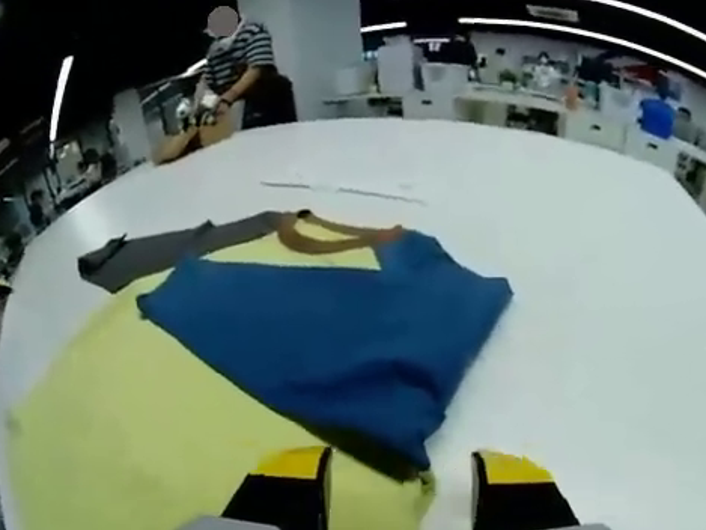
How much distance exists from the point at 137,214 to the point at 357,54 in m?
3.121

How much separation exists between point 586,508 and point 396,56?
258.6cm

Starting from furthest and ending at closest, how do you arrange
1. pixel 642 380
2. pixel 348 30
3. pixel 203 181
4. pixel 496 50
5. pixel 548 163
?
pixel 496 50 → pixel 348 30 → pixel 203 181 → pixel 548 163 → pixel 642 380

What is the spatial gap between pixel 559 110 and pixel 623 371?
7.158 ft

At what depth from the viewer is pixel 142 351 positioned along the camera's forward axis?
0.217 meters

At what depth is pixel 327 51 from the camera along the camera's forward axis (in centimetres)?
254.6

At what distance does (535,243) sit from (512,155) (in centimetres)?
32.3

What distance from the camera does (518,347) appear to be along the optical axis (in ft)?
0.570

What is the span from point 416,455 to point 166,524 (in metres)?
0.140

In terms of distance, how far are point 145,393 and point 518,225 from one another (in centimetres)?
36.6

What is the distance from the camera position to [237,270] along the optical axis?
0.923 feet

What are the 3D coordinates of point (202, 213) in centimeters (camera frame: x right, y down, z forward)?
(-23.6, -8.5, 45.7)

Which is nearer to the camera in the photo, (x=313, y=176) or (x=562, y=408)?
(x=562, y=408)

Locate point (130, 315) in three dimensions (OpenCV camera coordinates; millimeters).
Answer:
(-225, 42, 260)

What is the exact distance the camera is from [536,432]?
0.411ft

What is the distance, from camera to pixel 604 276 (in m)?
0.214

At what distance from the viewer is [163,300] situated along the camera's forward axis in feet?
0.857

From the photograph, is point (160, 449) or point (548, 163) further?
point (548, 163)

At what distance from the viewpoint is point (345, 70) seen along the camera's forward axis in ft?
7.663

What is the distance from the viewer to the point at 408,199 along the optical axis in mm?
373

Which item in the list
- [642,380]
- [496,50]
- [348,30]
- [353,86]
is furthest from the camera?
[496,50]

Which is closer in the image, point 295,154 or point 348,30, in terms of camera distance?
point 295,154

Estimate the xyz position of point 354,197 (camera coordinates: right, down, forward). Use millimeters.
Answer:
(1, -84, 397)
